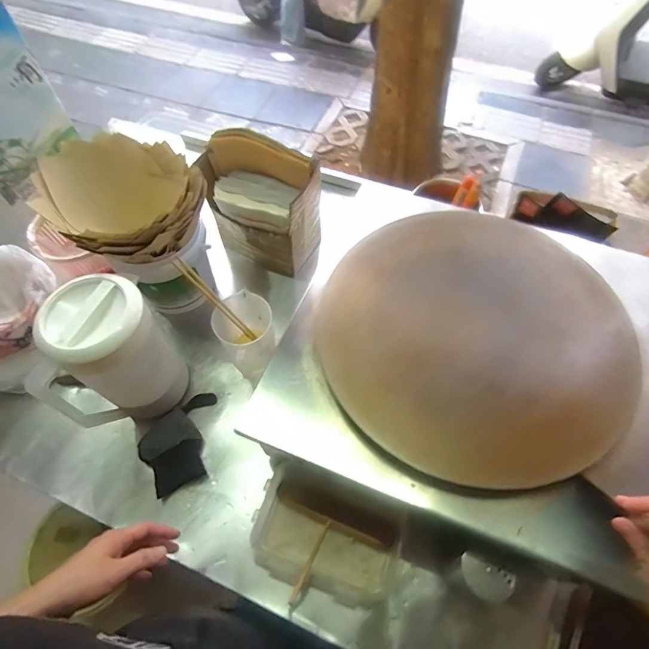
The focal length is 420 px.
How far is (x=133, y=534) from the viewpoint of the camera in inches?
18.48

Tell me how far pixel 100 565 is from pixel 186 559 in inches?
8.13

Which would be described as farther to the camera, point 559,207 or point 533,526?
point 559,207

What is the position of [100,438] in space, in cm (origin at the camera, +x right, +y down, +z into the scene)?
(-36.8, 18.6, 68.3)

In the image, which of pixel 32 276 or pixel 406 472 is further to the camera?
pixel 32 276

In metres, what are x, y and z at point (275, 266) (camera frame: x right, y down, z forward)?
(-0.099, -0.117, 0.845)

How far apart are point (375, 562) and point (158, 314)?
0.569m

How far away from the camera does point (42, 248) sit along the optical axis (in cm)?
80.4

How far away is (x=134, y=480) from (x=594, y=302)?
2.332 feet

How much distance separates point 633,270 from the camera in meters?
0.614

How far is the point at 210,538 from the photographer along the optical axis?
616 millimetres

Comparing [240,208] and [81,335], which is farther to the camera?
[240,208]

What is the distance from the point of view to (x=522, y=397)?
485 millimetres

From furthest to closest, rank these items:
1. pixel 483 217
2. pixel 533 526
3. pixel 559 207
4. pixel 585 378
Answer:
1. pixel 559 207
2. pixel 483 217
3. pixel 585 378
4. pixel 533 526

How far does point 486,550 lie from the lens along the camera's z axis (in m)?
0.459

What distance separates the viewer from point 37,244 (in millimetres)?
800

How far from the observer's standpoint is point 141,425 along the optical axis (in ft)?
2.297

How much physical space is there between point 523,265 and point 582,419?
21.5 centimetres

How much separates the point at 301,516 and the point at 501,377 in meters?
0.356

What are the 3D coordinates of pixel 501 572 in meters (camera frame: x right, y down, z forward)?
(0.203, 0.284, 0.477)

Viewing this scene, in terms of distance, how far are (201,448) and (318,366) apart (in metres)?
0.268

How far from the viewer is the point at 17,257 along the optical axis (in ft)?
2.438

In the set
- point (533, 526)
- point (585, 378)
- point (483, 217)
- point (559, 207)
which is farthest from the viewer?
point (559, 207)
